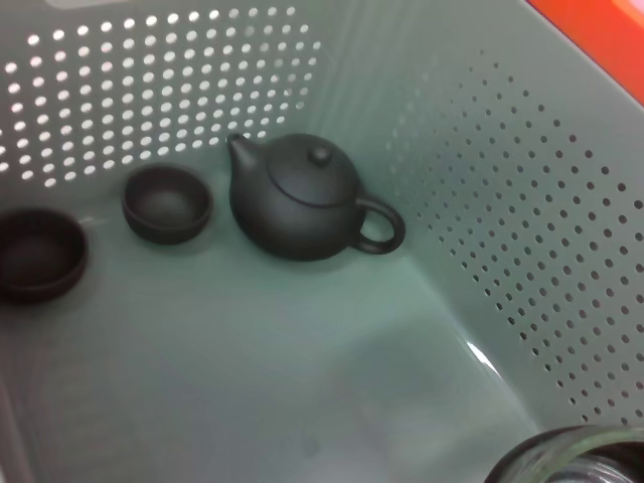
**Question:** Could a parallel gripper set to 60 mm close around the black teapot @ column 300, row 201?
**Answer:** no

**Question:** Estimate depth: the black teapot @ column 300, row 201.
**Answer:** Close to 33.4 cm.

